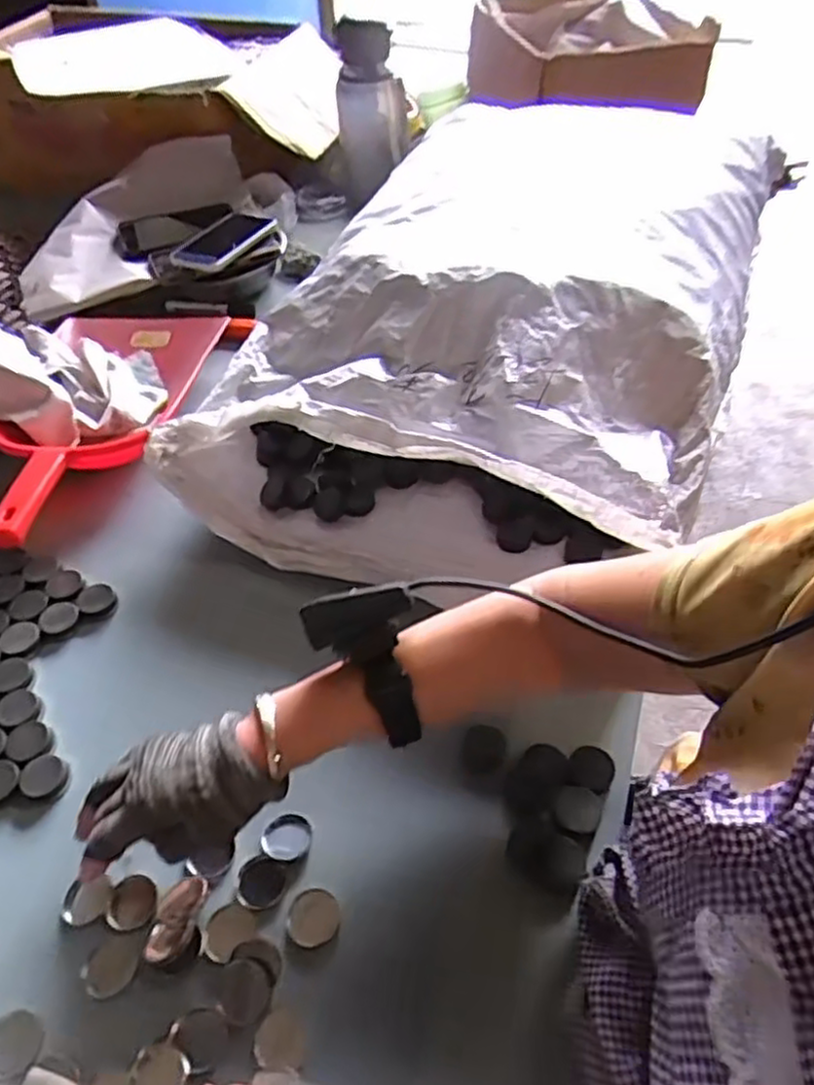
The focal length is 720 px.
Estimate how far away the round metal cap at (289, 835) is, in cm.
50.9
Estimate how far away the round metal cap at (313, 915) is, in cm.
47.6
